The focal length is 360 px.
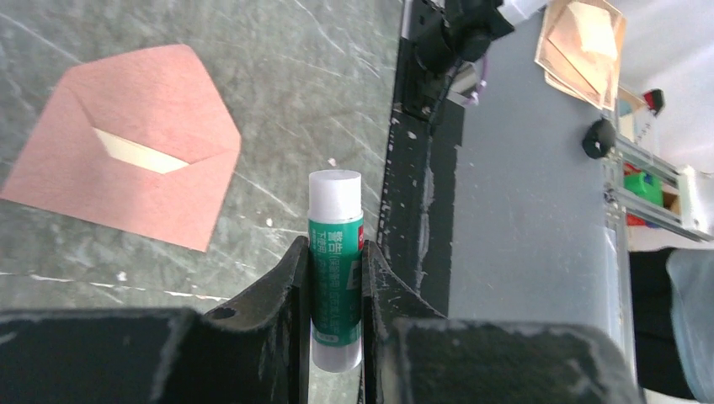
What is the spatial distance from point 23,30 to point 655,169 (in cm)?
108.6

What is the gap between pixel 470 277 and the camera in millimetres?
513

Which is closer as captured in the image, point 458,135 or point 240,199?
point 240,199

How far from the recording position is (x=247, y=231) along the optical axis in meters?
0.38

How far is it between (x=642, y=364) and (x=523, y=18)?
86.6 cm

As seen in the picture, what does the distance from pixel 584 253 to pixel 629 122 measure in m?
1.00

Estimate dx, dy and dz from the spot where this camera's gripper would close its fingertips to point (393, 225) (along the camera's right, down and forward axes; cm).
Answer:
(5.4, 0.9, 31.7)

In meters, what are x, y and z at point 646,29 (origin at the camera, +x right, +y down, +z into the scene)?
(0.848, -0.513, 1.051)

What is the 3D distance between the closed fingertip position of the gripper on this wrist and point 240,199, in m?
0.26

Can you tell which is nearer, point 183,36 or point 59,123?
point 59,123

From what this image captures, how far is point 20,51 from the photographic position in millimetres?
315

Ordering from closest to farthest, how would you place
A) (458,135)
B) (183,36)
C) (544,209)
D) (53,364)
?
(53,364)
(183,36)
(458,135)
(544,209)

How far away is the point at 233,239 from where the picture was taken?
1.224 feet

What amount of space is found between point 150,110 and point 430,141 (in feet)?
1.15

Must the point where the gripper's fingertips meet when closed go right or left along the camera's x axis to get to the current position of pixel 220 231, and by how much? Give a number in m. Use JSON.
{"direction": "left", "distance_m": 0.132}

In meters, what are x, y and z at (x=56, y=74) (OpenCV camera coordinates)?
(-0.270, -0.117, 0.324)

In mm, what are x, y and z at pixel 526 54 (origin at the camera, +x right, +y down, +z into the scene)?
(318, -280, 672)

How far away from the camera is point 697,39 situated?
1.06 metres

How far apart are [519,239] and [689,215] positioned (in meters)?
0.54

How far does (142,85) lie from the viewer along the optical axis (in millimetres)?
346

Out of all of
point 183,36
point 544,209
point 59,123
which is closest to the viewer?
point 59,123

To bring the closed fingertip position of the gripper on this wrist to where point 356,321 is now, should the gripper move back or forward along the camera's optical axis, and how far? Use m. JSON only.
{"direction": "back", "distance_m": 0.024}

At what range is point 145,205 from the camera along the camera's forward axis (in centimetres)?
33.8

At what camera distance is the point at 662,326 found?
0.81 metres

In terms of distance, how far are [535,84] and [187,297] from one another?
0.66 m

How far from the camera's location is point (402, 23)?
1.758 ft
